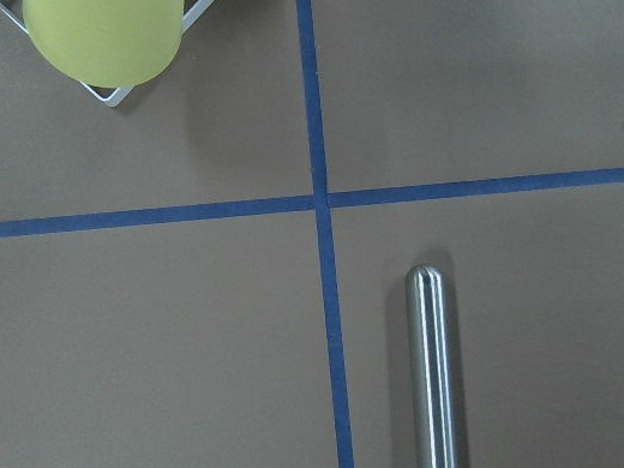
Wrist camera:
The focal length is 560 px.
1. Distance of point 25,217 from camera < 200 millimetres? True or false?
False.
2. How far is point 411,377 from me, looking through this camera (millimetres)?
361 millimetres.
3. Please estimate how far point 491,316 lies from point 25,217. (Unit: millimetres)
306 millimetres.
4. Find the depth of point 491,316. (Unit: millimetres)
365 millimetres.
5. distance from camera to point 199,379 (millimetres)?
354 millimetres.
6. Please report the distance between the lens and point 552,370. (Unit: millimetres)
365 millimetres.
